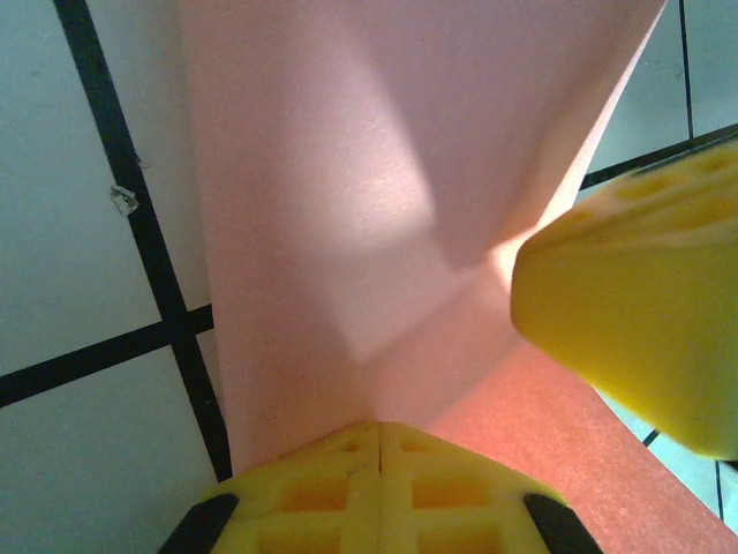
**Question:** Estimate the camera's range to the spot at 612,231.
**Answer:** The camera is 7.5 centimeters from the spot at 612,231.

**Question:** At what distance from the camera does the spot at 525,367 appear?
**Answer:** About 12.2 centimeters.

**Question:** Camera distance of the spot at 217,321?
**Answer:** Roughly 7.6 centimeters.

